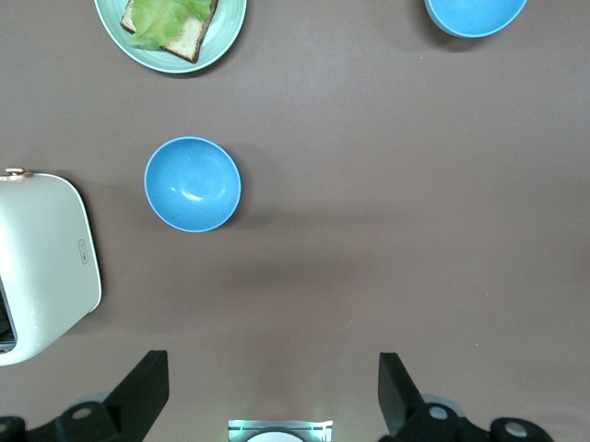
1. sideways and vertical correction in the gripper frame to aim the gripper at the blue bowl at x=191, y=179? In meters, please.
0.150 to the left; 0.098 up
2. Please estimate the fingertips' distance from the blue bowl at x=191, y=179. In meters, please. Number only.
0.420
